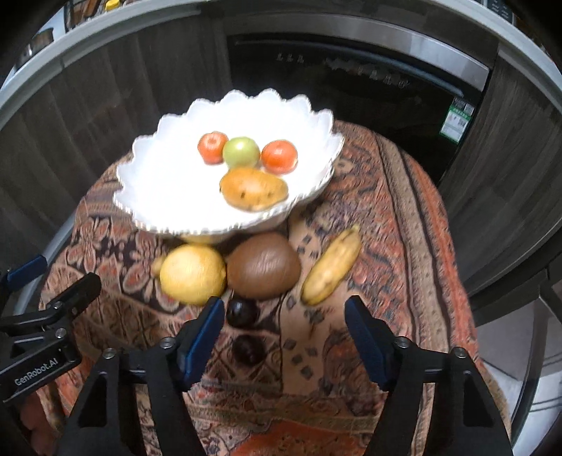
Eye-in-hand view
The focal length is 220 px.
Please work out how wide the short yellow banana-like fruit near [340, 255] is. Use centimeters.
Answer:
approx. 2.8 centimeters
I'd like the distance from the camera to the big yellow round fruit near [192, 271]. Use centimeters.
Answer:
approx. 15.9 centimeters
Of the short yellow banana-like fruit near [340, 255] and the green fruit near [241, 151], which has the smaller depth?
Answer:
the short yellow banana-like fruit
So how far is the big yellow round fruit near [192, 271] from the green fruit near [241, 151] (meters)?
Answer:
approx. 0.158 meters
